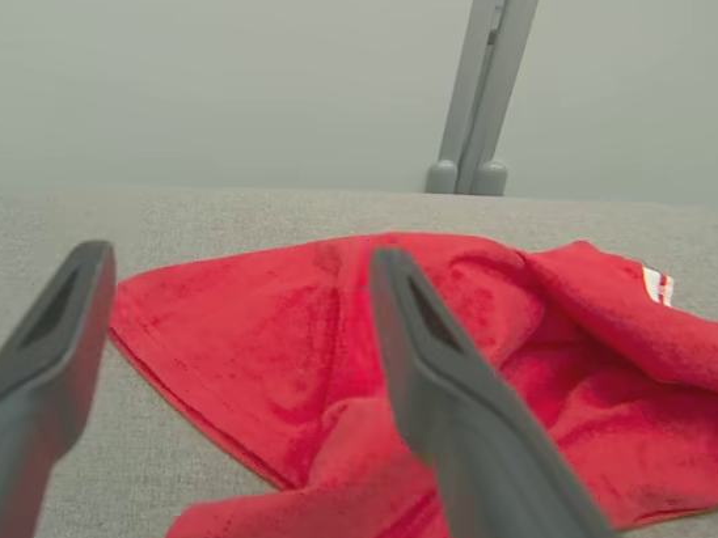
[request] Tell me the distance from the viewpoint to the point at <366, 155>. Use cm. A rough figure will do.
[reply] 88cm
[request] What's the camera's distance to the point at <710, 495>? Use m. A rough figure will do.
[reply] 0.29m
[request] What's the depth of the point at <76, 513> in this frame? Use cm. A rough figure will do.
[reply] 24cm
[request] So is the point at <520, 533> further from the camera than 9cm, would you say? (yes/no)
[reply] no
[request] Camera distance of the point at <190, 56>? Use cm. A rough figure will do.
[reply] 76cm
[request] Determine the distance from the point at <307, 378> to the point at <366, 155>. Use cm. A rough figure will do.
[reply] 62cm
